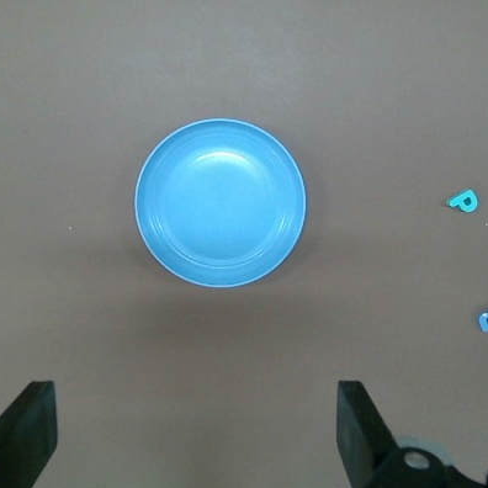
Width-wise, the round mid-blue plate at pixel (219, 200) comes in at 20 centimetres.
